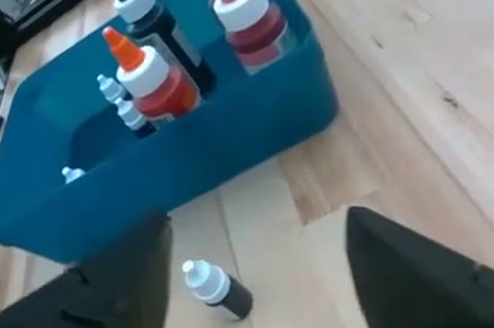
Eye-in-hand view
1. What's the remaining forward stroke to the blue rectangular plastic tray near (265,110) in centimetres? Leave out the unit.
15.8
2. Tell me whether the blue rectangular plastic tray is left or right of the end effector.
right
